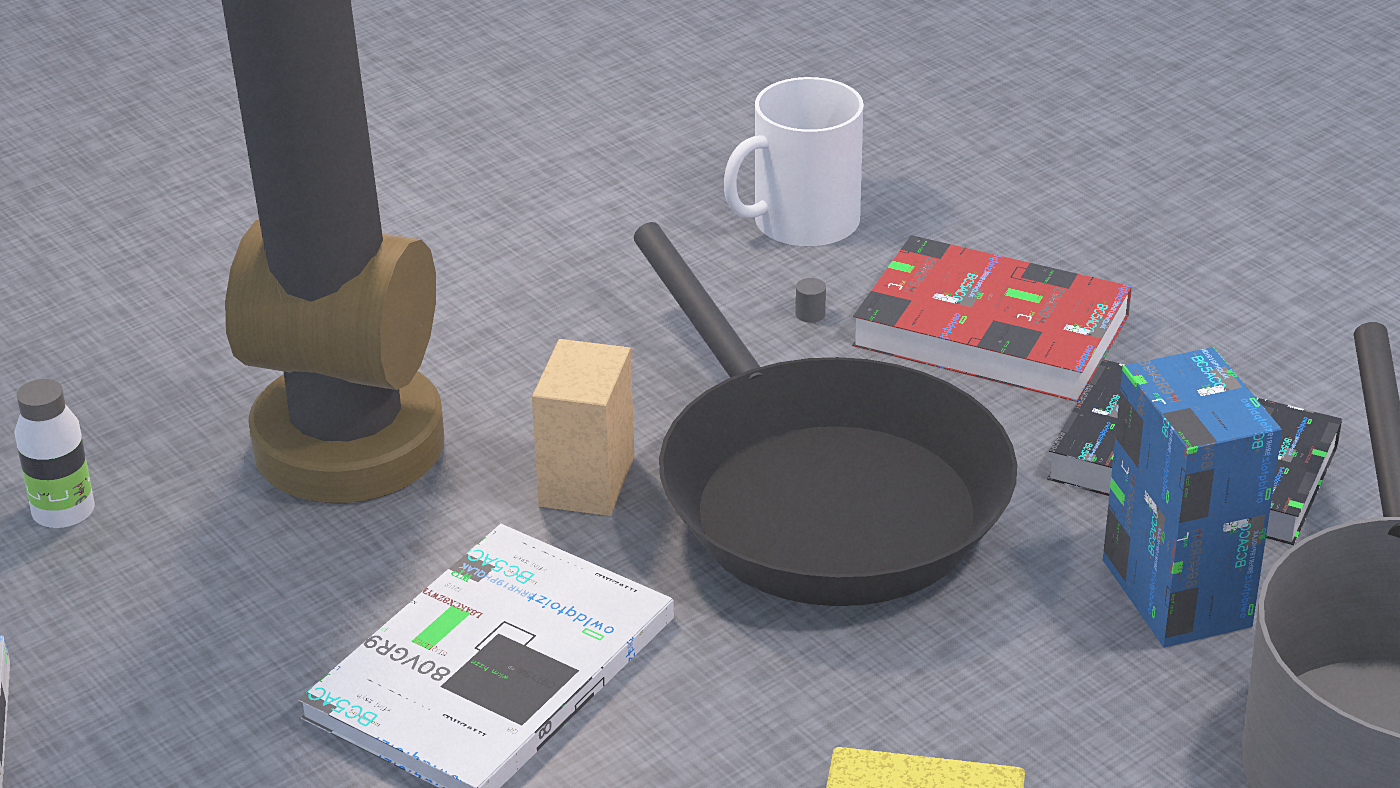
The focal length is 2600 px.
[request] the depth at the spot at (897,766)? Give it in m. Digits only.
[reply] 1.53
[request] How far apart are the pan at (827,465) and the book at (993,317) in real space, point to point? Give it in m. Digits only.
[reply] 0.19
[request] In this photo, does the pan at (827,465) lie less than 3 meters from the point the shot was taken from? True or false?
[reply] True
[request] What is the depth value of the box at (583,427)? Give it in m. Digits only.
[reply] 1.73
